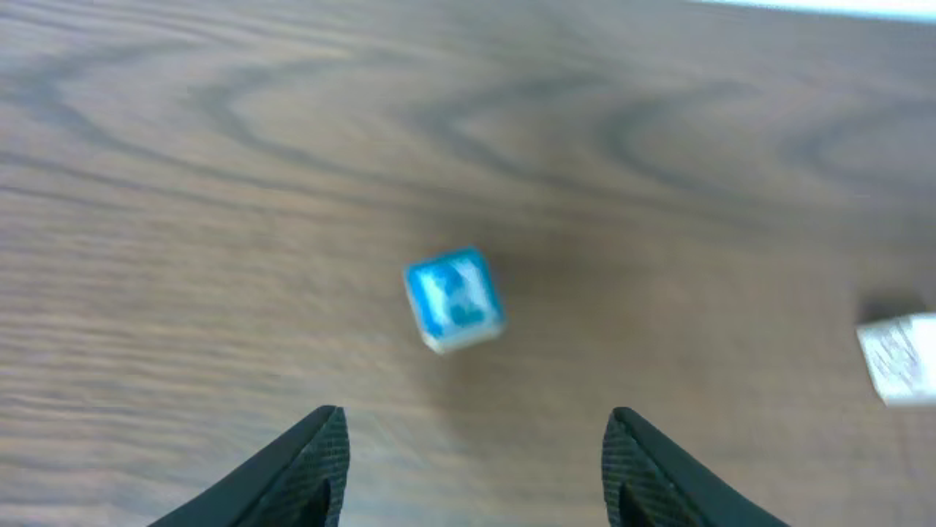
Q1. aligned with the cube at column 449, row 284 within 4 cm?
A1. yes

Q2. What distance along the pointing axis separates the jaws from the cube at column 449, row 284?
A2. approx. 9.1 cm

